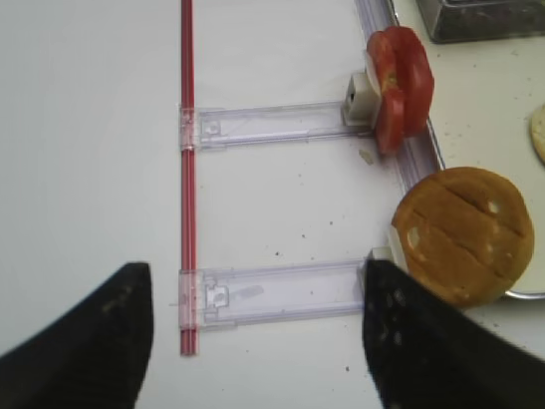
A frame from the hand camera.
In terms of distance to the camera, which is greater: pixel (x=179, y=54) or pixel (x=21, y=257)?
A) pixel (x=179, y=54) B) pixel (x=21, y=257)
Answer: A
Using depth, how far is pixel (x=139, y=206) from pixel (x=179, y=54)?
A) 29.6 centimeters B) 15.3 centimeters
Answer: B
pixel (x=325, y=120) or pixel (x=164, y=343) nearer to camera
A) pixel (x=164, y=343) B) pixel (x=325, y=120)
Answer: A
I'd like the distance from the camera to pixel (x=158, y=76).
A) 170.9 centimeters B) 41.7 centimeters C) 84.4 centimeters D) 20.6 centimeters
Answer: B
